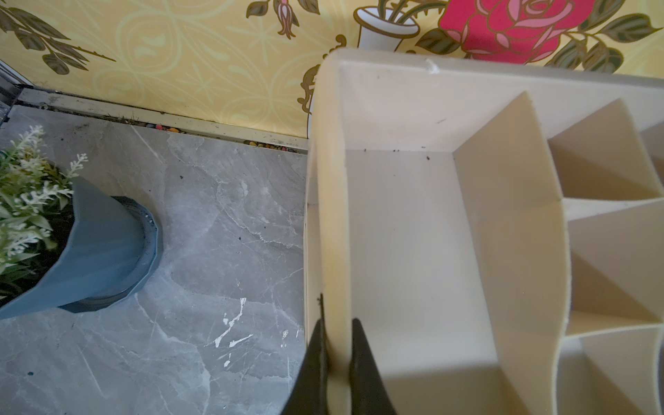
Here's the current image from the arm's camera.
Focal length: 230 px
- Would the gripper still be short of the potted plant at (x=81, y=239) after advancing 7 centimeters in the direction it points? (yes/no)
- Yes
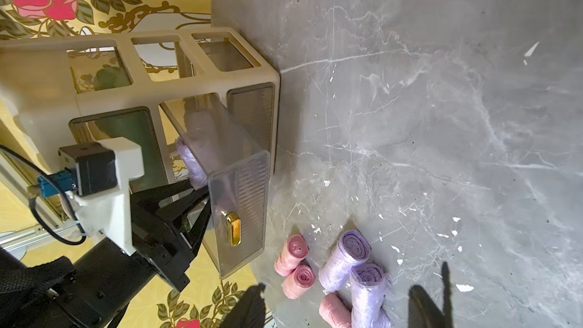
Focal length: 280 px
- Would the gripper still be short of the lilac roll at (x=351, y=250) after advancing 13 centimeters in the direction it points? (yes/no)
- Yes
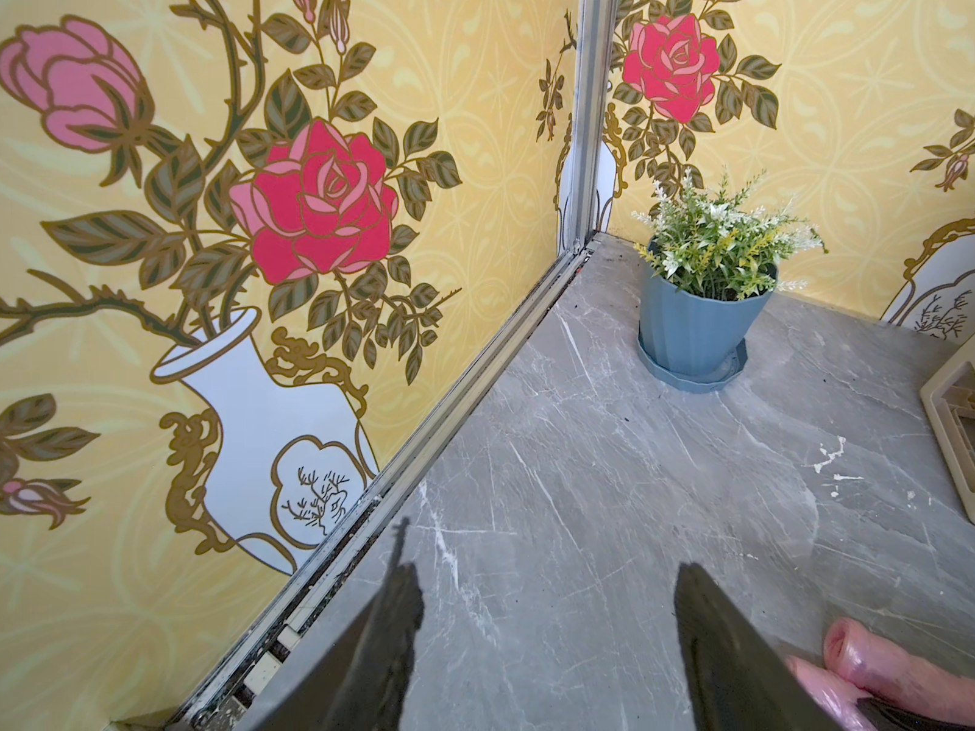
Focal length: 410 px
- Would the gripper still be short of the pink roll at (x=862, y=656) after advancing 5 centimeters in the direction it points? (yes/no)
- Yes
